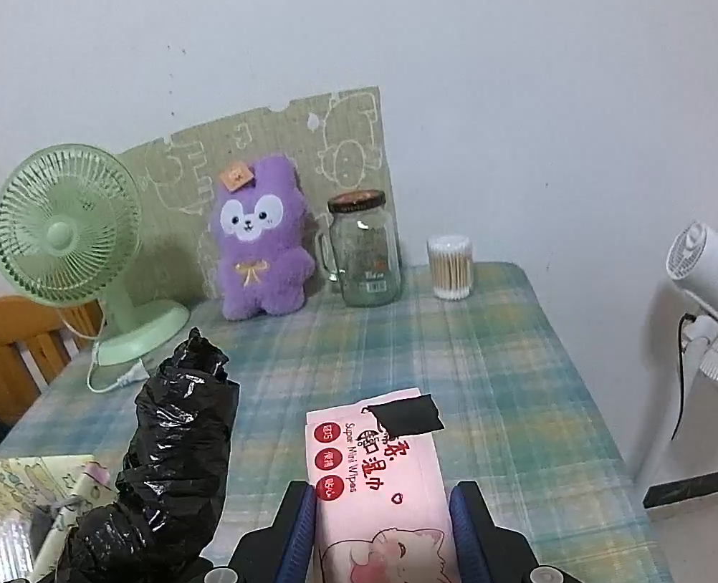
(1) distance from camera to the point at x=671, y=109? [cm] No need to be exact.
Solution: 53
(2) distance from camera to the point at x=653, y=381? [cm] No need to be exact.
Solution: 71
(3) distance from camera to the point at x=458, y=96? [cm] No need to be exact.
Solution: 57
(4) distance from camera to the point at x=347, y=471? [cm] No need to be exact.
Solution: 12
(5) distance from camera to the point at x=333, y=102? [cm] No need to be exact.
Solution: 59
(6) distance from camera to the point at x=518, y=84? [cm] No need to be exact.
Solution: 55
